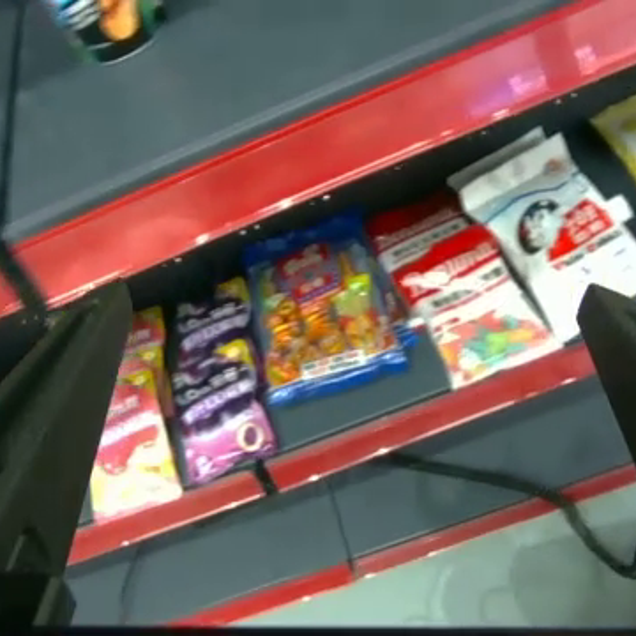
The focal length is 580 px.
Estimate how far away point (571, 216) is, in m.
0.65
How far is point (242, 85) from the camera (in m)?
0.31
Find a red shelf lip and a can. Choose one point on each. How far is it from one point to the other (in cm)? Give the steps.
Red shelf lip: at (596, 36), depth ≈ 28.0 cm
Can: at (110, 27), depth ≈ 36.0 cm
Difference across the image ≈ 26.9 cm
Depth difference = 36.0 - 28.0 = 8.0 cm
Distance = sqrt(difference across the image^2 + depth difference^2) = sqrt(26.9^2 + 8.0^2) = 28.1 cm
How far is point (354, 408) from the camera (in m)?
0.65
